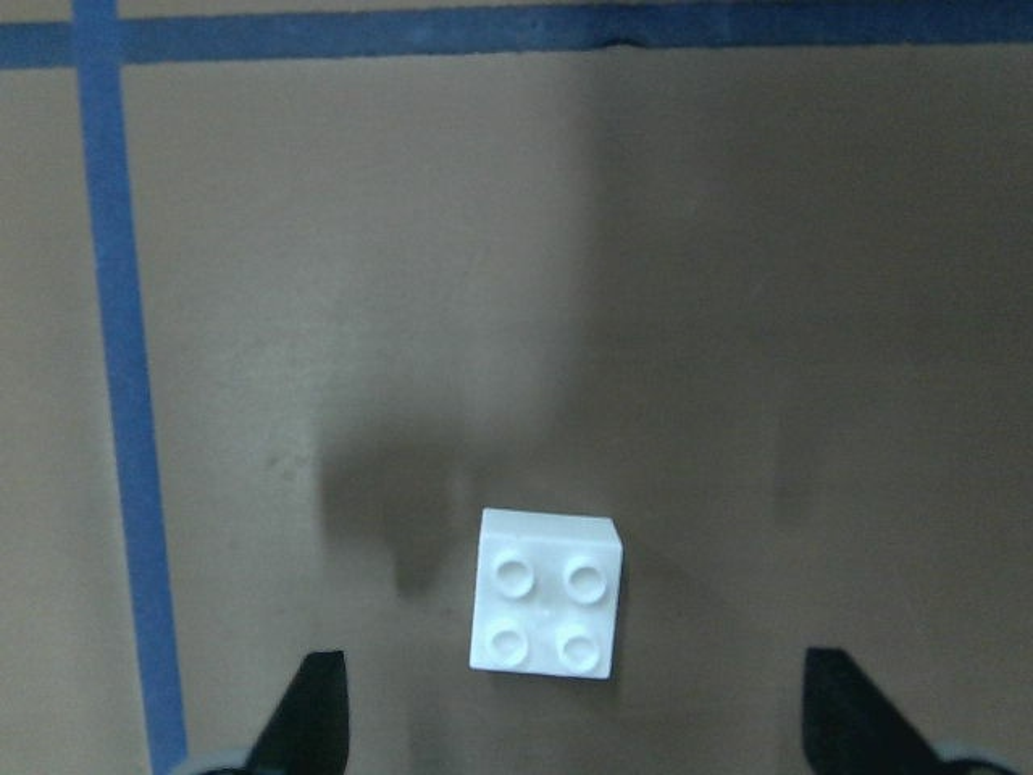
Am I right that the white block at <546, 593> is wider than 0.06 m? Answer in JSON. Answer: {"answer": false}
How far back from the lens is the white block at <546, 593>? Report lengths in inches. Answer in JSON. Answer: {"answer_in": 6.6}
